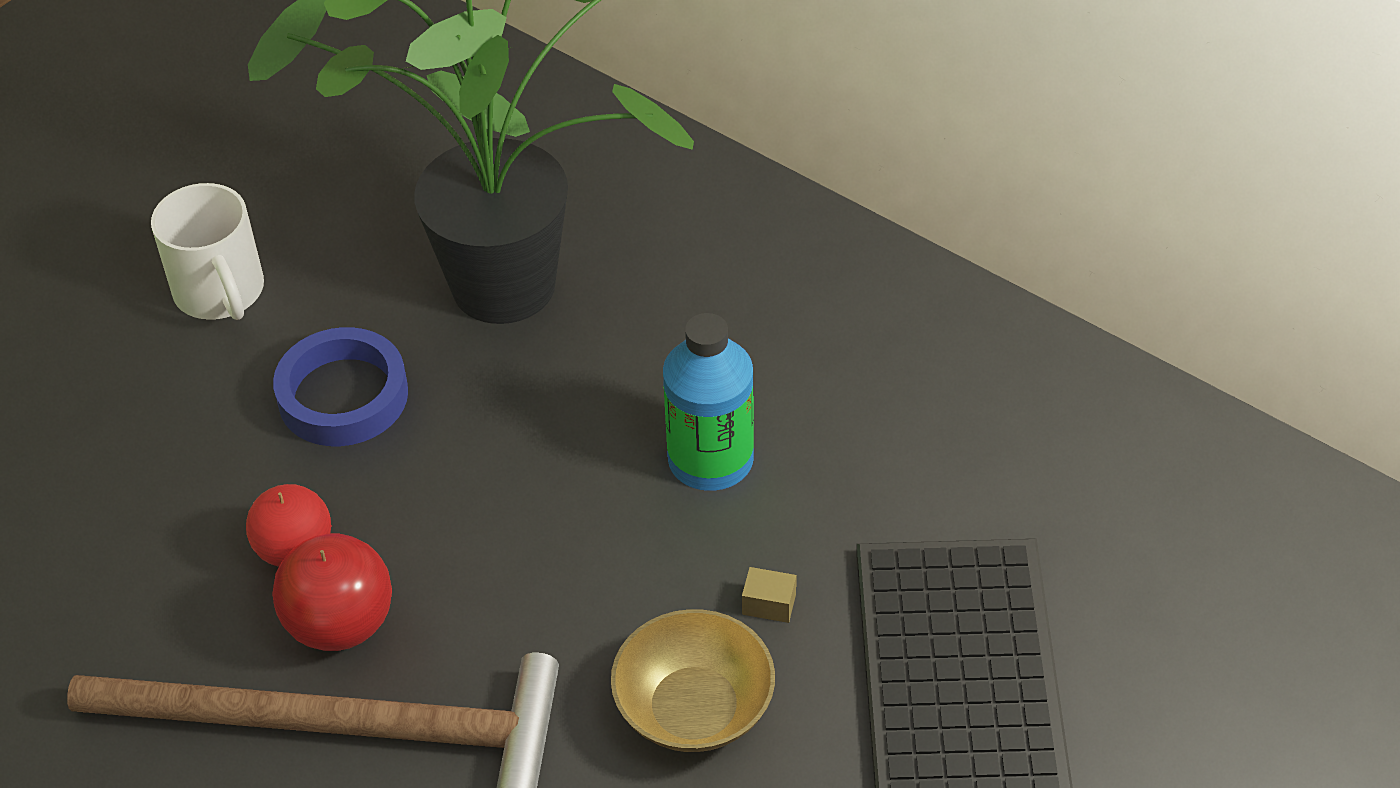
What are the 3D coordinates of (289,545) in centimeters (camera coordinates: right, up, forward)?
(-29.2, -10.8, 157.5)

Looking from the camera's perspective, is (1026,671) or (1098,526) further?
(1098,526)

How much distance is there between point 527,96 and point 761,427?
0.427 meters

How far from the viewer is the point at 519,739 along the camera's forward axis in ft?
4.864

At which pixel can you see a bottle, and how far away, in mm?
[709, 406], 1574 mm

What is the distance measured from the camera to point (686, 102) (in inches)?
86.38

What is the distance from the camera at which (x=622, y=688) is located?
150.8 centimetres

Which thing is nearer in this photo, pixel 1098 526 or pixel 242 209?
pixel 1098 526

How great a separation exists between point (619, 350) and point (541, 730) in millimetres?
363

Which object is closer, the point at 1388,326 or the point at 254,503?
the point at 254,503

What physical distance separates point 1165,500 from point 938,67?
487 millimetres

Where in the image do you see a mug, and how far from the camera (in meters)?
(212,268), 1.730 meters

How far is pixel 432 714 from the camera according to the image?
1.498 meters

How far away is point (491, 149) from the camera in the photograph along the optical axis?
5.499ft

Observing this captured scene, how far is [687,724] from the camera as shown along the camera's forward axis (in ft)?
4.964

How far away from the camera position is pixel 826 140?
6.861ft

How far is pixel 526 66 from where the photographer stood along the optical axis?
77.20 inches

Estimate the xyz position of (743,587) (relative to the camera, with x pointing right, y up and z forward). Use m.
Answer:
(0.031, -0.139, 1.591)

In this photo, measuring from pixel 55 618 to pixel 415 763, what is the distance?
0.296m
